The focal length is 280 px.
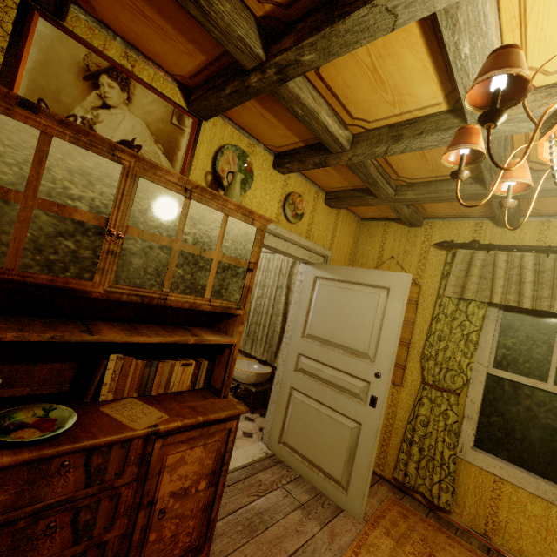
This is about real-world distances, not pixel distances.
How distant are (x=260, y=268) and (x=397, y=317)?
276 cm

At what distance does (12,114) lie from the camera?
960 mm

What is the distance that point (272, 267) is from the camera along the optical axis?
4.57m

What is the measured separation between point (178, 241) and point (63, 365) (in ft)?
2.96

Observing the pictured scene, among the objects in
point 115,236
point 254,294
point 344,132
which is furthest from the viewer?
point 254,294

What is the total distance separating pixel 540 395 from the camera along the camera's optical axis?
2.39m

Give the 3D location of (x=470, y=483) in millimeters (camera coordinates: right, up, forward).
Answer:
(1737, -1856, 2521)

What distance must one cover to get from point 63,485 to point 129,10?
219cm

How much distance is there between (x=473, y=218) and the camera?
9.48 feet

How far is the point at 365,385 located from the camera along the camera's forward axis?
246 cm

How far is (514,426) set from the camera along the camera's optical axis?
2465 mm

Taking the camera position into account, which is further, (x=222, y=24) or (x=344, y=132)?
(x=344, y=132)

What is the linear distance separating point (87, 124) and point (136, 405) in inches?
60.8

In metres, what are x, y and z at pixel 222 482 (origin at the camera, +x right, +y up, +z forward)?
(-0.35, -1.27, 1.73)

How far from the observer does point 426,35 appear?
1.18m

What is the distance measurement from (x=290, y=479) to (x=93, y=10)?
12.1 feet

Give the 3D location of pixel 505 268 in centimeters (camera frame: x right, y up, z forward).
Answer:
(204, 9, 250)

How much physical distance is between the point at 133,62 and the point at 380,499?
3.98 m

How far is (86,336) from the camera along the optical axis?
1.24 metres

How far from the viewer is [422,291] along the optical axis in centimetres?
308

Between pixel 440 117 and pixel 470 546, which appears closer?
pixel 440 117

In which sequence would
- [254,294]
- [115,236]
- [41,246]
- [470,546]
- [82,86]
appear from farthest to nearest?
[254,294] → [470,546] → [82,86] → [115,236] → [41,246]

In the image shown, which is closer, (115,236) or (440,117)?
(115,236)
